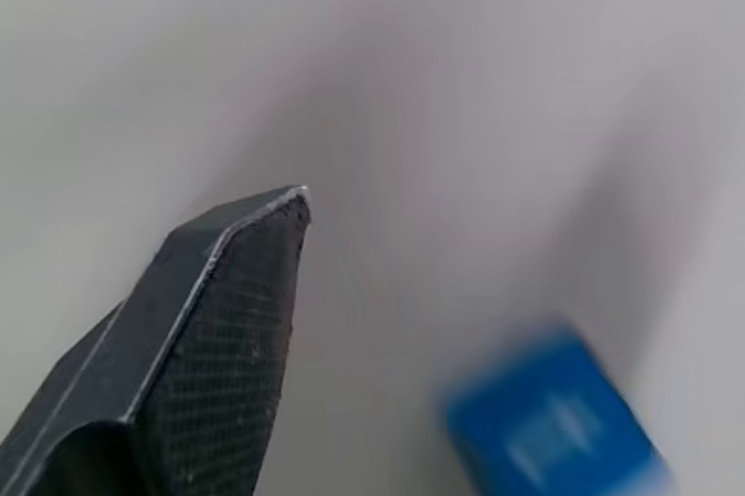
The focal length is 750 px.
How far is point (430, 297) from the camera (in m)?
0.14
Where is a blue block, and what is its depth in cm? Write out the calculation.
Position in the image: (546, 432)
Edges: (477, 488), (616, 390)
Size in pixels = √((616 − 477)² + (488 − 390)²) = 170 px
Actual size ≈ 3.0 cm
Depth = focal length × actual size ÷ size in pixels = 750 × 3.0 ÷ 170 = 13.2 cm
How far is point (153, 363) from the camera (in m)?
0.06
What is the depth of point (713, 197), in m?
0.17
